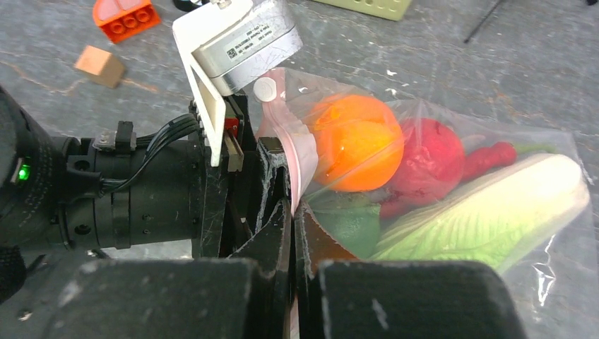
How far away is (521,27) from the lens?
1.262ft

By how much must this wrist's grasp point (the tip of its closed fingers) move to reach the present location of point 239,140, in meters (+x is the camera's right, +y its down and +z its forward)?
(-0.028, -0.032, 0.005)

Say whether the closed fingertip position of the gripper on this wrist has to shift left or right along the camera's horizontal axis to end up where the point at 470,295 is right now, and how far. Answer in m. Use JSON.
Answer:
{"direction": "right", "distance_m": 0.020}

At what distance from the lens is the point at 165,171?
0.499 feet

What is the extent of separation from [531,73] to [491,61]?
50 millimetres

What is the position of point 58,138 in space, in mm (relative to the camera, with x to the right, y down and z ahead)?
(-114, -15, 144)

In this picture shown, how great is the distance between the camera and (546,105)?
359 mm

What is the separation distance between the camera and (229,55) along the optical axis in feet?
0.404

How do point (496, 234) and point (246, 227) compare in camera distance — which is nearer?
point (246, 227)

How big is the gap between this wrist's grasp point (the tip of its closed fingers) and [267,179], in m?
0.019

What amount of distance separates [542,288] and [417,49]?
0.296 metres

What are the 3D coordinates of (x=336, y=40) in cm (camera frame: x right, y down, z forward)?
(4.7, -15.9, 37.3)

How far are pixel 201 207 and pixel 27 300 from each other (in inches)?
11.05

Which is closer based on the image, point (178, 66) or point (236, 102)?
point (236, 102)

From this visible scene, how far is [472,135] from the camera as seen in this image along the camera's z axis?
1.116 ft

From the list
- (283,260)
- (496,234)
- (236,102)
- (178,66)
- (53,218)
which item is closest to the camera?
(283,260)

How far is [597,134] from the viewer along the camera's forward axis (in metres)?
0.352

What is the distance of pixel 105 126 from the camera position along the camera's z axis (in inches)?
13.40

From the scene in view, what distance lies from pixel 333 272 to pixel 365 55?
376mm

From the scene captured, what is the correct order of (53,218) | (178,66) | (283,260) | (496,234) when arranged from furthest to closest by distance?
(178,66), (496,234), (53,218), (283,260)

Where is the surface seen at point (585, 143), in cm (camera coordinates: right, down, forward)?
(33.1, -3.1, 34.9)

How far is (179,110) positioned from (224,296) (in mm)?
350

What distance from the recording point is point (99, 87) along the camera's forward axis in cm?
35.2

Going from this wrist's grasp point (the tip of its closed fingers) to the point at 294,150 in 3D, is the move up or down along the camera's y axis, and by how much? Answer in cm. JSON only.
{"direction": "up", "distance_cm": 2.6}

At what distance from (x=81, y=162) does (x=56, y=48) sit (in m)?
0.324

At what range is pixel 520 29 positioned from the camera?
15.12 inches

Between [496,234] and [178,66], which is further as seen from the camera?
[178,66]
